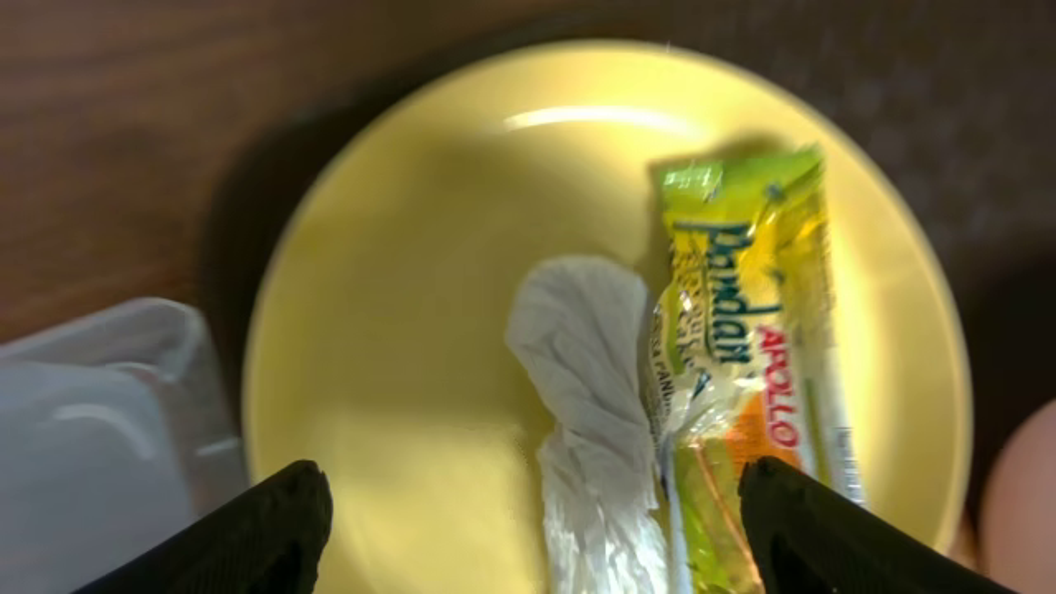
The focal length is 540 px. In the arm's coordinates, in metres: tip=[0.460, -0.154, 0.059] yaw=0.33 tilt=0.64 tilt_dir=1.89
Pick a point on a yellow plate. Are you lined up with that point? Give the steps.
Yellow plate: at (489, 182)
Going straight down, the gripper lands at: (524, 453)
Gap right in the image ≈ -0.012 m
Gap up in the image ≈ 0.079 m
Image right, in the arm's axes = (cos(yaw), sin(yaw)) = (cos(0.33), sin(0.33)) = (0.946, 0.324)
Image up, in the arm's axes = (-sin(yaw), cos(yaw)) = (-0.324, 0.946)
Move = gap right × image right + gap up × image up = -0.012 × (0.946, 0.324) + 0.079 × (-0.324, 0.946) = (-0.037, 0.071) m
Target = tip + move = (0.460, -0.154) + (-0.037, 0.071) = (0.423, -0.083) m
Distance to move = √((-0.037)² + 0.071²) = 0.080 m
Lined up (within 0.02 m)? 0.080 ≥ 0.02, so no
